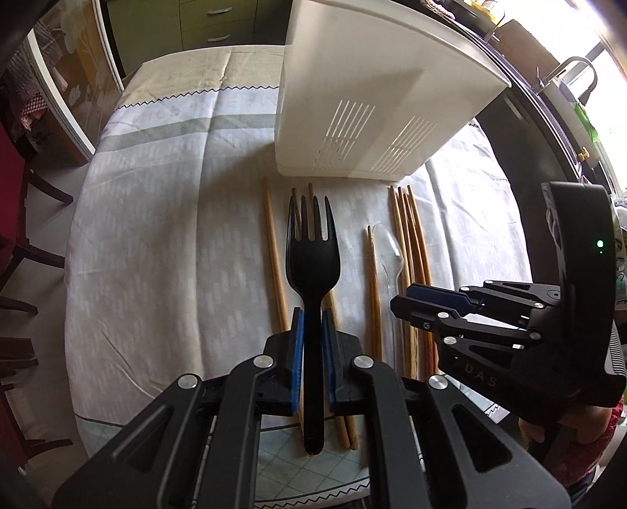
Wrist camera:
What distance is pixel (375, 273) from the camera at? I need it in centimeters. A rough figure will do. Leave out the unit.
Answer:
20
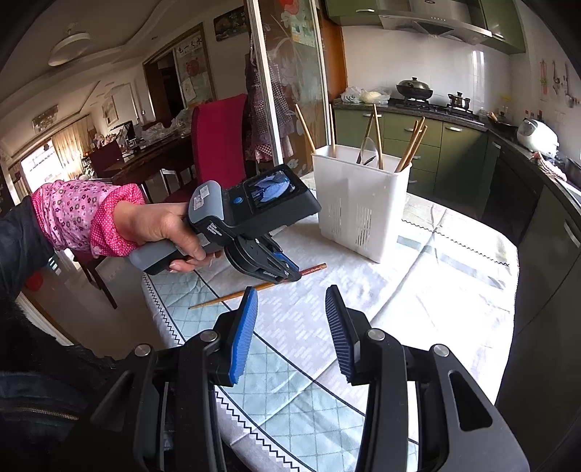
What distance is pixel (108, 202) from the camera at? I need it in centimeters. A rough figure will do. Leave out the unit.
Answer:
20
